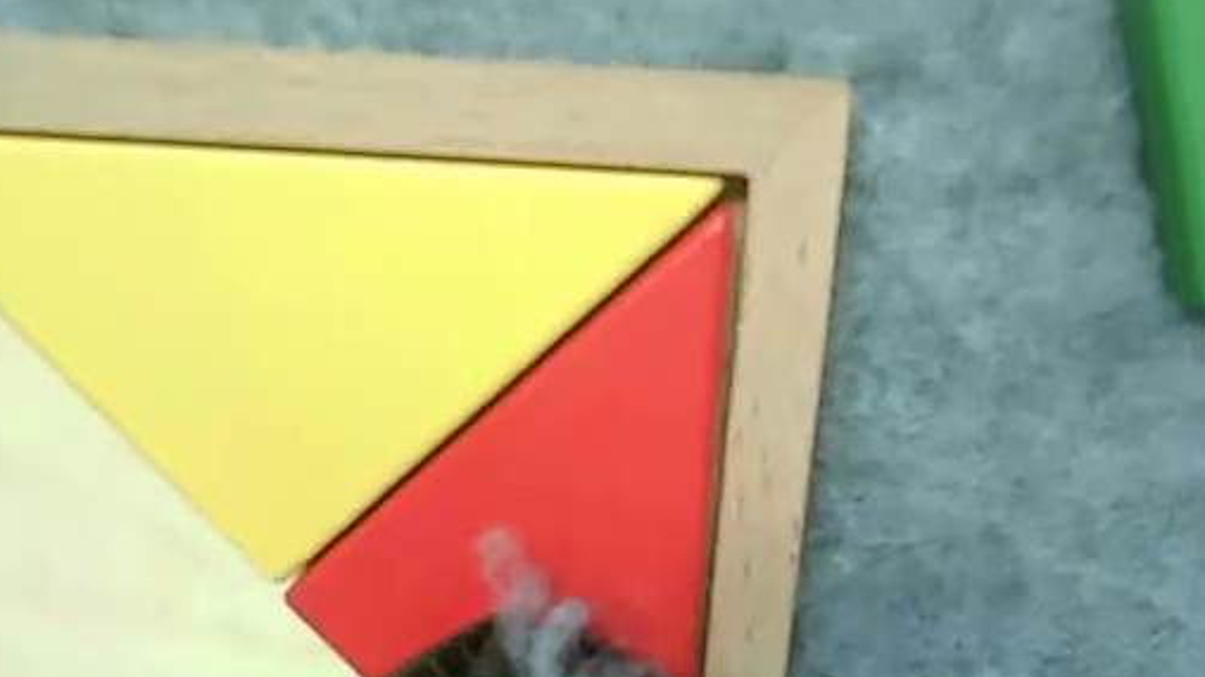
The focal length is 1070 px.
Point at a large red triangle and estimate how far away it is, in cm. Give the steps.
Position in the image: (597, 457)
Edges: (502, 397), (701, 621)
Apparent size = sqrt((701 - 502)**2 + (621 - 397)**2) = 300 px
Physical size ~ 3.5 cm
Depth = focal length * physical size / apparent size = 1070 * 3.5 / 300 = 12.5 cm
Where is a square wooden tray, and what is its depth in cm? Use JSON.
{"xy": [771, 134], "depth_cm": 10.9}
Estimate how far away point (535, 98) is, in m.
0.109
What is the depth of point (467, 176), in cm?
11.2
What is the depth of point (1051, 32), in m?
0.112
